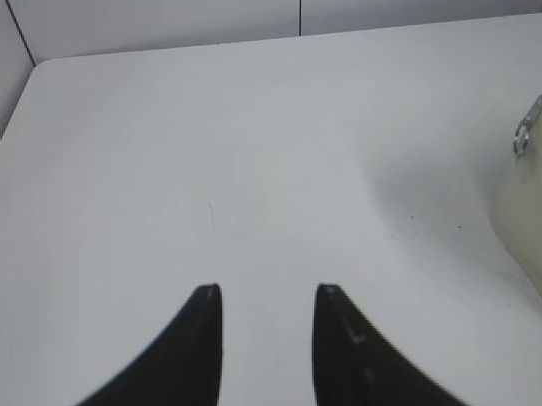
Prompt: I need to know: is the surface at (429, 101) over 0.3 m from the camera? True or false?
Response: True.

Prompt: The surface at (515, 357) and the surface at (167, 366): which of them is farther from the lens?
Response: surface at (515, 357)

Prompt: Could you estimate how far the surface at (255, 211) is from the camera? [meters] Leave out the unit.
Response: 0.482

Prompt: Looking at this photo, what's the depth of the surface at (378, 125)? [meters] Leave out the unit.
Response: 0.562

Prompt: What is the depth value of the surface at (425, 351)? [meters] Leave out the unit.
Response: 0.381

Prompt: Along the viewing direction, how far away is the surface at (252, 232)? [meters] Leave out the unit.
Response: 0.464

